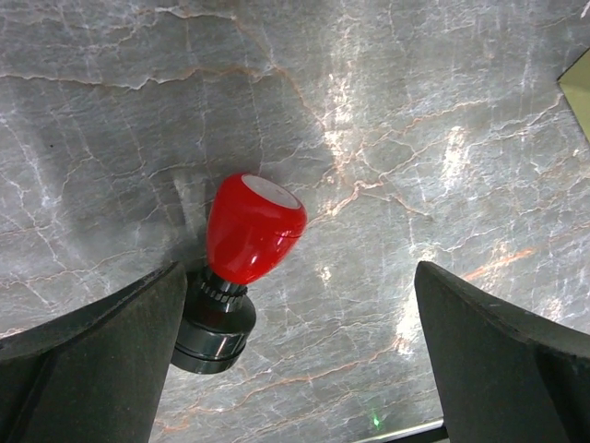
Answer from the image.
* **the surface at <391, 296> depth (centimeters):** 22.6
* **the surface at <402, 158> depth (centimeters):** 17.9
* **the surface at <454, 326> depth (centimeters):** 11.0
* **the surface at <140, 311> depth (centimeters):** 10.8
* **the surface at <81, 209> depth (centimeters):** 15.2
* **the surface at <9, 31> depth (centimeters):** 11.9
